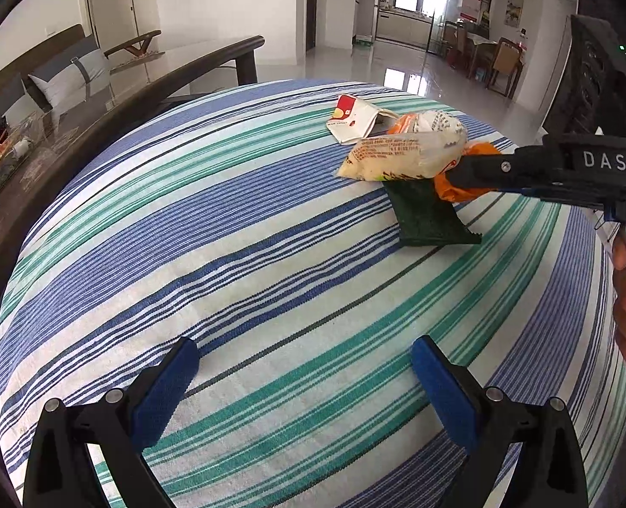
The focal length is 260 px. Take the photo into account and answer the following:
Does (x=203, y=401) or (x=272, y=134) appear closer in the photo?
(x=203, y=401)

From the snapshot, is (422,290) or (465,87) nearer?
(422,290)

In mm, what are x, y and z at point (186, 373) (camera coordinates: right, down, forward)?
(-52, 49, 91)

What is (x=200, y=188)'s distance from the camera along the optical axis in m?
0.175

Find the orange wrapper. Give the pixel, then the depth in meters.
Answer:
(456, 191), 0.133 meters

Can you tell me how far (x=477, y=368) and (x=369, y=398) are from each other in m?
0.060

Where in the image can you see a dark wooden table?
(106, 108)

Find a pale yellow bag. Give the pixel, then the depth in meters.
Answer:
(400,159), 0.145 meters

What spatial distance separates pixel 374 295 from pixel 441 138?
9.5 centimetres

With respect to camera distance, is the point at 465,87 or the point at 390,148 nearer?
the point at 390,148

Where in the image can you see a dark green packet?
(428,216)

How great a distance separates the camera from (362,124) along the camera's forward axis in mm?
210

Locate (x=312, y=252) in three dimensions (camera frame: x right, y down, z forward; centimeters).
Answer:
(0.0, -0.1, 14.4)

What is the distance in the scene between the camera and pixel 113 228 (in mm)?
152

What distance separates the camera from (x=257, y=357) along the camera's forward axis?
0.355 feet

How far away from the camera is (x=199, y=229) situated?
15.2 centimetres

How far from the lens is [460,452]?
8.0cm

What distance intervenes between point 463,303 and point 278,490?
0.130m

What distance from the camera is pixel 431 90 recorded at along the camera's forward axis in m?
1.802

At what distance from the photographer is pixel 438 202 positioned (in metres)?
0.154

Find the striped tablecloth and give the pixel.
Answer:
(230, 257)

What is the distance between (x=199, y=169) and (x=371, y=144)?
0.432ft
